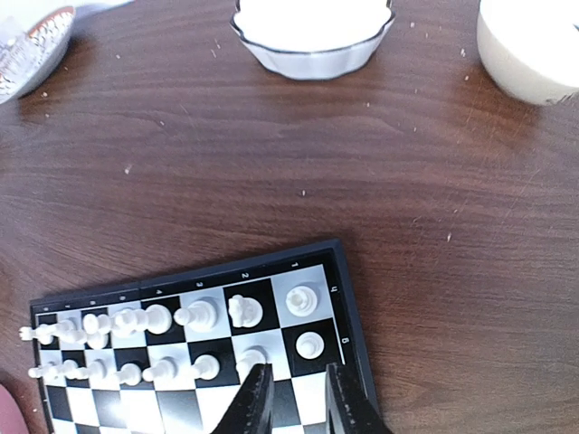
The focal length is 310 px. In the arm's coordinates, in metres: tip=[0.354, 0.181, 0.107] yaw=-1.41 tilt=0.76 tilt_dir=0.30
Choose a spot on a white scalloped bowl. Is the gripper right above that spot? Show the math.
White scalloped bowl: at (327, 63)
Going straight down, the gripper lands at: (317, 353)
Error right in the image ≈ 0.017 m
Error up in the image ≈ 0.201 m
Image right, in the arm's axes = (cos(yaw), sin(yaw)) = (cos(-1.41), sin(-1.41)) = (0.160, -0.987)
Image up, in the arm's axes = (-sin(yaw), cos(yaw)) = (0.987, 0.160)
Move = error right · image right + error up · image up = 0.017 · (0.160, -0.987) + 0.201 · (0.987, 0.160) = (0.201, 0.015) m
Target = tip + move = (0.354, 0.181) + (0.201, 0.015) = (0.555, 0.196) m
Length of the move = √(0.201² + 0.015²) = 0.202 m
Lined up (within 0.02 m)? 0.202 ≥ 0.02, so no
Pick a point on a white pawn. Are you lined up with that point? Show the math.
White pawn: at (200, 316)
Going straight down, the gripper lands at: (317, 353)
Error right in the image ≈ -0.067 m
Error up in the image ≈ 0.021 m
Image right, in the arm's axes = (cos(yaw), sin(yaw)) = (cos(-1.41), sin(-1.41)) = (0.160, -0.987)
Image up, in the arm's axes = (-sin(yaw), cos(yaw)) = (0.987, 0.160)
Move = error right · image right + error up · image up = -0.067 · (0.160, -0.987) + 0.021 · (0.987, 0.160) = (0.010, 0.069) m
Target = tip + move = (0.354, 0.181) + (0.010, 0.069) = (0.364, 0.250) m
Length of the move = √(0.010² + 0.069²) = 0.070 m
Lined up (within 0.02 m)? 0.070 ≥ 0.02, so no
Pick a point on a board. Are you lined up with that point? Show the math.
Board: at (184, 404)
Going straight down, the gripper lands at: (317, 353)
Error right in the image ≈ -0.088 m
Error up in the image ≈ -0.040 m
Image right, in the arm's axes = (cos(yaw), sin(yaw)) = (cos(-1.41), sin(-1.41)) = (0.160, -0.987)
Image up, in the arm's axes = (-sin(yaw), cos(yaw)) = (0.987, 0.160)
Move = error right · image right + error up · image up = -0.088 · (0.160, -0.987) + (-0.040) · (0.987, 0.160) = (-0.054, 0.080) m
Target = tip + move = (0.354, 0.181) + (-0.054, 0.080) = (0.300, 0.261) m
Length of the move = √((-0.054)² + 0.080²) = 0.097 m
Lined up (within 0.02 m)? 0.097 ≥ 0.02, so no
